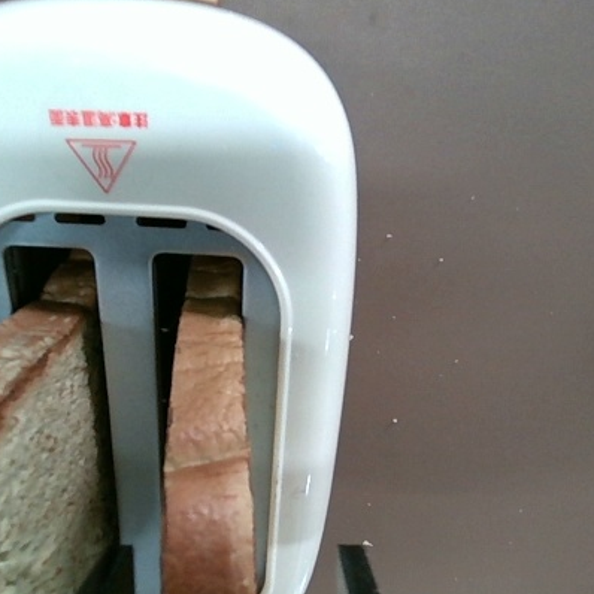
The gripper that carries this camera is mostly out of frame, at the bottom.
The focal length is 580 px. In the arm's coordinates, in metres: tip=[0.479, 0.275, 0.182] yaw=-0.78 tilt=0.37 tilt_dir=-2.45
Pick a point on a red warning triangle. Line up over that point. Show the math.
Red warning triangle: pixel (105, 157)
Spot straight below the gripper: (241, 510)
Gap right in the picture ≈ -0.030 m
Gap up in the picture ≈ 0.110 m
Picture right, in the arm's axes = (cos(yaw), sin(yaw)) = (cos(-0.78), sin(-0.78)) = (0.711, -0.703)
Picture up, in the arm's axes = (-sin(yaw), cos(yaw)) = (0.703, 0.711)
Move = gap right × picture right + gap up × picture up = -0.030 × (0.711, -0.703) + 0.110 × (0.703, 0.711) = (0.056, 0.099) m
New position = tip + move = (0.479, 0.275) + (0.056, 0.099) = (0.535, 0.374) m
Distance to move = √(0.056² + 0.099²) = 0.114 m
Lined up before the move (within 0.02 m)? 0.114 ≥ 0.02, so no
